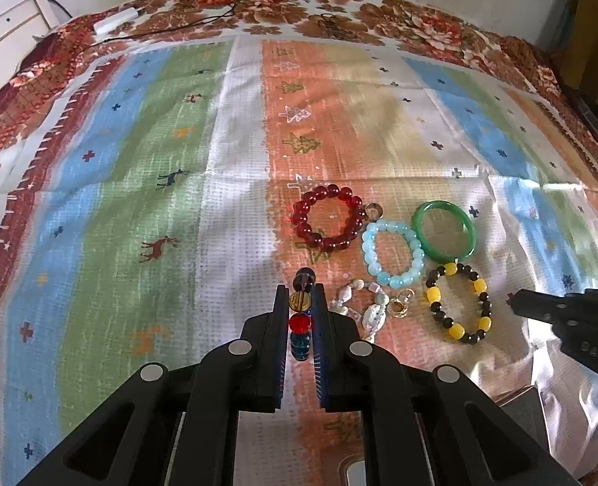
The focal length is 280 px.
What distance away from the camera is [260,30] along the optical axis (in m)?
0.51

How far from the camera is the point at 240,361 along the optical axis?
74mm

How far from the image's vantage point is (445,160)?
0.32m

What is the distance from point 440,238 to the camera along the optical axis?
0.867 feet

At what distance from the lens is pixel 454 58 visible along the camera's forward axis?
23.45 inches

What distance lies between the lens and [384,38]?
575 millimetres

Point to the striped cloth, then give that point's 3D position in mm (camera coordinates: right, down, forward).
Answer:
[119,216], at (-174, -23, 235)

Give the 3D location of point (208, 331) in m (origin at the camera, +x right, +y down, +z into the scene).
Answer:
(-0.066, 0.065, 0.193)

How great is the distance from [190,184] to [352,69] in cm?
37.1

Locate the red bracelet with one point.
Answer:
[328, 217]

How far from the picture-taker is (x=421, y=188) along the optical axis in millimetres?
294

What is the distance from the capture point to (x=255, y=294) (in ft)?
0.71

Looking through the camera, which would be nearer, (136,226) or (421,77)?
(136,226)

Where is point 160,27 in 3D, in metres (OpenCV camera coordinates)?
(-0.359, -0.546, 0.505)

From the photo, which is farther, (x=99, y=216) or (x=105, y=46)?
(x=105, y=46)

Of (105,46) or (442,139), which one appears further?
(105,46)

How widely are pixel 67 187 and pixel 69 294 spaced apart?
14.3cm

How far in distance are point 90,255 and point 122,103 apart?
27.1cm

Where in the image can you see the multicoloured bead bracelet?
(300,317)

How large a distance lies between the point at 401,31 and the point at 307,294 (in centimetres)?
84.0
